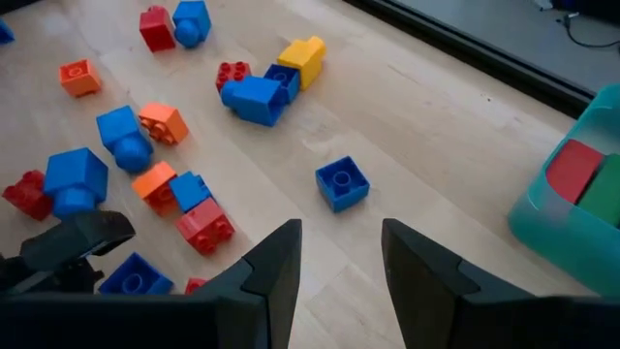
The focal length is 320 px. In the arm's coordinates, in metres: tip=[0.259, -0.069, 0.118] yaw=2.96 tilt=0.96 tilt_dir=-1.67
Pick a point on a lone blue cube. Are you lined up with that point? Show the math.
Lone blue cube: pixel (341, 182)
Where the gripper would land if lowered straight down: (349, 307)
Error right in the image: about 0.000 m
Error up in the image: about 0.093 m
Image right, in the arm's axes = (cos(yaw), sin(yaw)) = (cos(2.96), sin(2.96)) = (-0.984, 0.181)
Image up, in the arm's axes = (-sin(yaw), cos(yaw)) = (-0.181, -0.984)
Move = error right * image right + error up * image up = 0.000 * (-0.984, 0.181) + 0.093 * (-0.181, -0.984) = (-0.017, -0.092) m
New position = tip + move = (0.259, -0.069) + (-0.017, -0.092) = (0.242, -0.161) m
Length of the move = sqrt((-0.017)^2 + (-0.092)^2) = 0.094 m
Lined up (within 0.02 m)? 0.094 >= 0.02, so no
